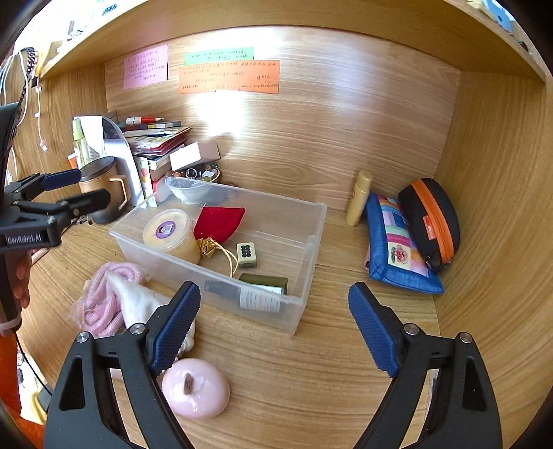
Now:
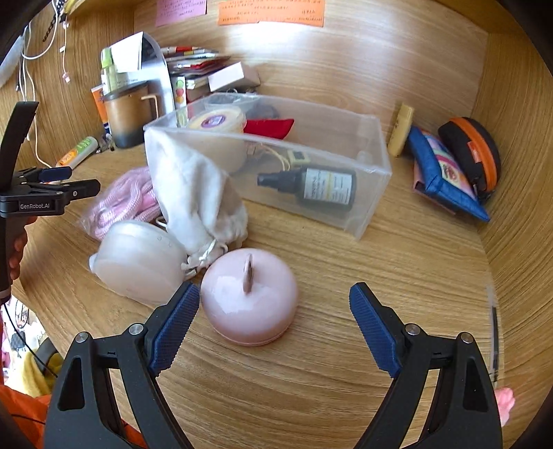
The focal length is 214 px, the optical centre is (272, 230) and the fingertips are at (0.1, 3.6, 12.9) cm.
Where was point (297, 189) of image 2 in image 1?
[236, 298]
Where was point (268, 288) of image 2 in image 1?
[202, 392]
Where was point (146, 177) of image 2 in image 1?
[117, 277]
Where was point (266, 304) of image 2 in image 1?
[201, 401]
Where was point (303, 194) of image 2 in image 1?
[240, 305]
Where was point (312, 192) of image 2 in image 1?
[247, 305]
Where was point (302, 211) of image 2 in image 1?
[244, 313]
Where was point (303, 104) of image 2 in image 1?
[253, 192]
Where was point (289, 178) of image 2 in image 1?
[229, 288]
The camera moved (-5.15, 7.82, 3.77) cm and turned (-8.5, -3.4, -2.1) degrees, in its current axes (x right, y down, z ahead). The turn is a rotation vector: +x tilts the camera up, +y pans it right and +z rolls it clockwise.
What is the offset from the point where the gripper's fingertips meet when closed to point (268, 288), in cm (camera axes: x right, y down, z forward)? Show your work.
In image 1: (202, 392)
Lens distortion: too large to triangulate
Depth by eye ≈ 11.6 cm
Right of the camera = (x − centre x) × depth / focal length = (268 − 272) × 11.6 / 214 = -0.2 cm
Down from the camera = (y − centre y) × depth / focal length = (288 − 230) × 11.6 / 214 = 3.1 cm
From the fingertips = (right, down, depth) − fingertips = (-0.2, 3.1, 11.6) − (0.1, 3.6, 12.9) = (-0.3, -0.5, -1.3) cm
Between the fingers? yes
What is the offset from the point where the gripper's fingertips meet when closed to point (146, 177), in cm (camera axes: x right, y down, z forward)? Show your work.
In image 1: (117, 277)
Lens distortion: too large to triangulate
Depth by eye ≈ 20.6 cm
Right of the camera ≈ -14.3 cm
Down from the camera ≈ -6.0 cm
From the fingertips = (right, down, depth) − fingertips = (-14.3, -6.0, 20.6) − (0.1, 3.6, 12.9) = (-14.4, -9.6, 7.7) cm
Between the fingers? no
